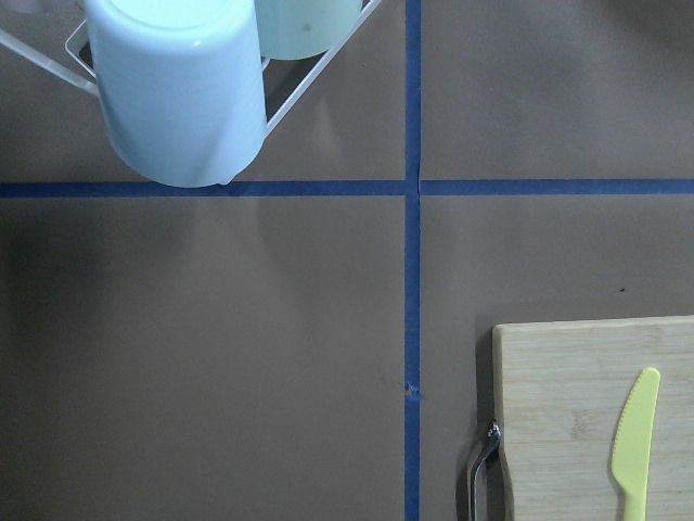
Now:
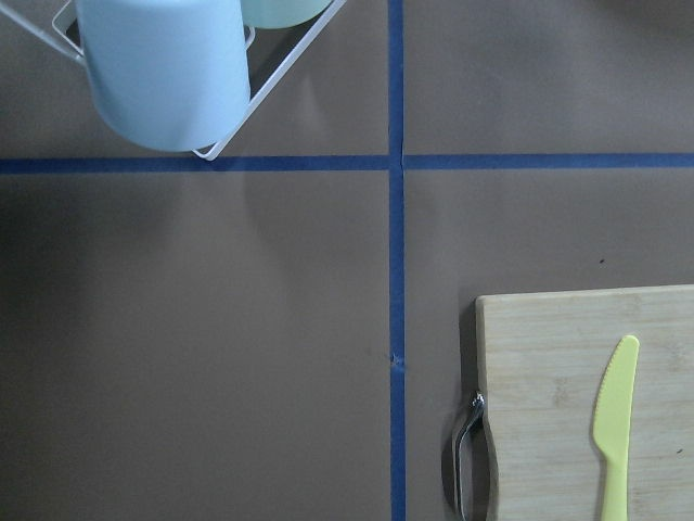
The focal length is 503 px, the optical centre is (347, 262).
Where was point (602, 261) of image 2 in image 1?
[623, 289]
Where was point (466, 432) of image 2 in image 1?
[482, 463]
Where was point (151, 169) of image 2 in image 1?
[164, 194]
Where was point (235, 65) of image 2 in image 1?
[253, 103]
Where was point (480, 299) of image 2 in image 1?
[498, 328]
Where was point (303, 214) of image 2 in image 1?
[317, 240]
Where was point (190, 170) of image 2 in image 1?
[203, 195]
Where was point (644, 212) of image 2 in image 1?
[667, 240]
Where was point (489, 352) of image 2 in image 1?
[506, 383]
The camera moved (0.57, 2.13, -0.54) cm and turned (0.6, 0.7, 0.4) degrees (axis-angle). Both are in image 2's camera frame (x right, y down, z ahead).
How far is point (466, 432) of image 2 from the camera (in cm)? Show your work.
Same point in image 1: (482, 463)
Lens distortion: small
Corrected for the turn = (482, 463) rotated by (-0.6, -0.7, -0.4) degrees = (477, 468)
Shift in y = 468 − 432 = 36 px
Pixels from centre = 468 − 262 = 206 px
Depth = (focal length × move down − pixels from centre × move ahead) / shift = (503 × 2.13 − 206 × (-0.54)) / 36 = (1071.39 − (-111.24)) / 36 = 1182.63 / 36 = 32.9 cm
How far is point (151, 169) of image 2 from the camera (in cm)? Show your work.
Same point in image 1: (164, 194)
Lens distortion: small
Corrected for the turn = (164, 194) rotated by (-0.6, -0.7, -0.4) degrees = (157, 200)
Shift in y = 200 − 169 = 31 px
Pixels from centre = 200 − 262 = -62 px
Depth = (focal length × move down − pixels from centre × move ahead) / shift = (503 × 2.13 − (-62) × (-0.54)) / 31 = (1071.39 − 33.48) / 31 = 1037.91 / 31 = 33.5 cm
